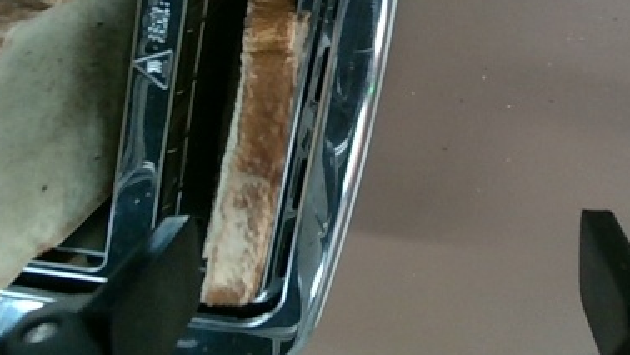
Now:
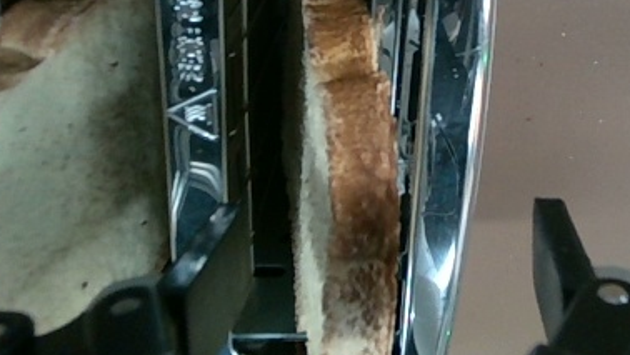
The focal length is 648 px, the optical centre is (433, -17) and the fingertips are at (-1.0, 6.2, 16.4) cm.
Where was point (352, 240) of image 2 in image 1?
[248, 162]
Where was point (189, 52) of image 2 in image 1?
[158, 19]
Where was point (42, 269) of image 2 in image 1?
[19, 161]
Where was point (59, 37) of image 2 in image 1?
out of view
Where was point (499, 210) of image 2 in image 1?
[405, 229]
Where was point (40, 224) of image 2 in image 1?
[24, 126]
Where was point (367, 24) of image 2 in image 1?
[291, 18]
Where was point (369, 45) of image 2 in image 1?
[289, 33]
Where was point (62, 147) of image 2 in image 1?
[51, 74]
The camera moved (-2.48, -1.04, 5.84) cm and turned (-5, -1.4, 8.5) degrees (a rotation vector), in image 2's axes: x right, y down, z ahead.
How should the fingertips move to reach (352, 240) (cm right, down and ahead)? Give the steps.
In image 1: (248, 162)
Lens distortion: small
Without the rotation = (248, 162) rotated by (5, 1.4, -8.5) degrees = (292, 125)
Shift in y = 125 - 240 = -115 px
Pixels from centre = 125 - (-17) = 142 px
Depth = (focal length * move down - pixels from centre * move ahead) / shift = (648 * (-1.04) - 142 * 5.84) / (-115) = (-673.92 - 829.28) / (-115) = -1503.2 / (-115) = 13.1 cm
Right of the camera = (x - centre x) * depth / focal length = (352 - 433) * 13.1 / 648 = -1.6 cm
Down from the camera = (y - centre y) * depth / focal length = (240 - (-17)) * 13.1 / 648 = 5.2 cm
From the fingertips = (right, down, depth) - fingertips = (-1.6, 5.2, 13.1) - (-1.0, 6.2, 16.4) = (-0.6, -1.0, -3.3) cm
Between the fingers? maybe
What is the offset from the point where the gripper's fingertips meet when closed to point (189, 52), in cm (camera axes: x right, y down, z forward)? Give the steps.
In image 1: (158, 19)
Lens distortion: small
Without the rotation = (158, 19) rotated by (5, 1.4, -8.5) degrees = (181, 1)
Shift in y = 1 - 52 = -51 px
Pixels from centre = 1 - (-17) = 18 px
Depth = (focal length * move down - pixels from centre * move ahead) / shift = (648 * (-1.04) - 18 * 5.84) / (-51) = (-673.92 - 105.12) / (-51) = -779.04 / (-51) = 15.3 cm
Right of the camera = (x - centre x) * depth / focal length = (189 - 433) * 15.3 / 648 = -5.8 cm
Down from the camera = (y - centre y) * depth / focal length = (52 - (-17)) * 15.3 / 648 = 1.6 cm
From the fingertips = (right, down, depth) - fingertips = (-5.8, 1.6, 15.3) - (-1.0, 6.2, 16.4) = (-4.8, -4.6, -1.1) cm
Between the fingers? no
